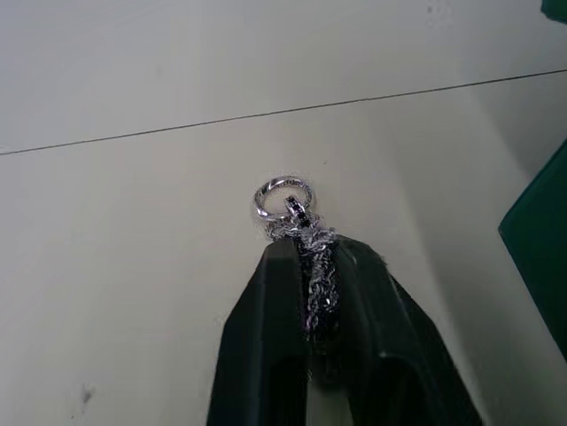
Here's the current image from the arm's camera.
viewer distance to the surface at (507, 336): 86 mm
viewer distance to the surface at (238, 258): 104 mm
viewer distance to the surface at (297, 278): 72 mm
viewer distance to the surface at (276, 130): 137 mm
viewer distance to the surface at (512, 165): 115 mm
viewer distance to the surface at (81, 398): 88 mm
